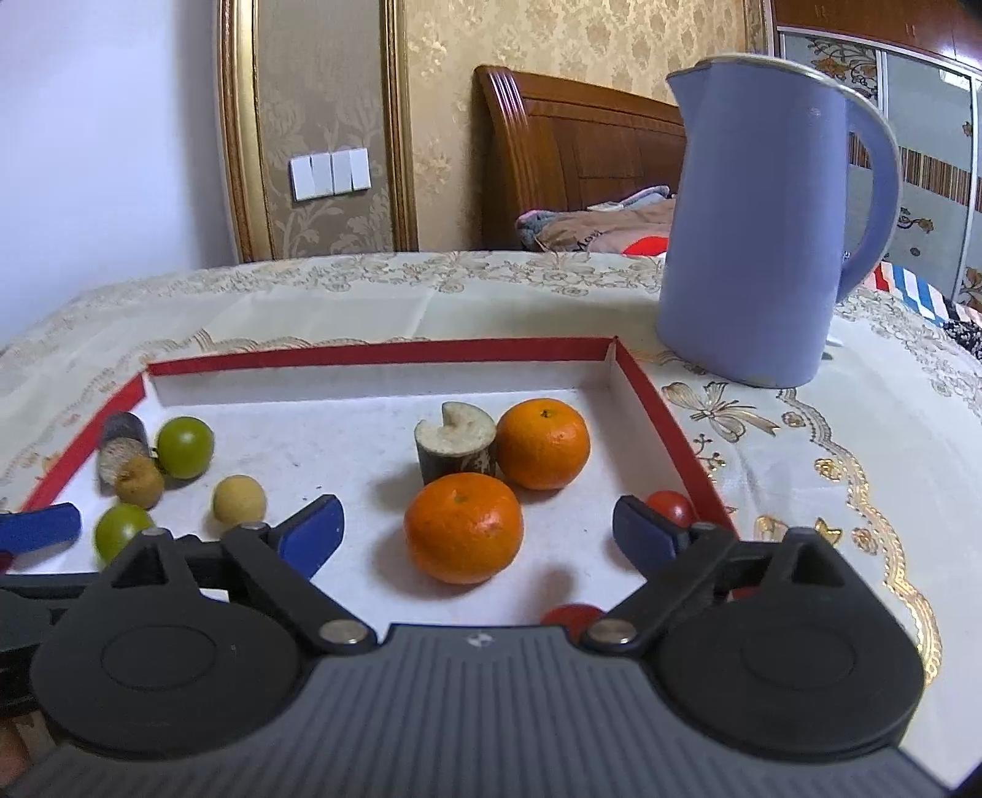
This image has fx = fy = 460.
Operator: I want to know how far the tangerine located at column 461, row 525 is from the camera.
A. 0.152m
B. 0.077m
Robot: A. 0.152m
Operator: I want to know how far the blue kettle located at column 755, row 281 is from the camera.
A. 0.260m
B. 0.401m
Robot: A. 0.260m
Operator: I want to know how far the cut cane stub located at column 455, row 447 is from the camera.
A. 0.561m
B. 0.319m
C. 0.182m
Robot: C. 0.182m
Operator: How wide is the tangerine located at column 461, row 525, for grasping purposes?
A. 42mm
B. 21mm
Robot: A. 42mm
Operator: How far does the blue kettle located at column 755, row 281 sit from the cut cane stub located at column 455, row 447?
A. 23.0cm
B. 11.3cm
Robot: A. 23.0cm
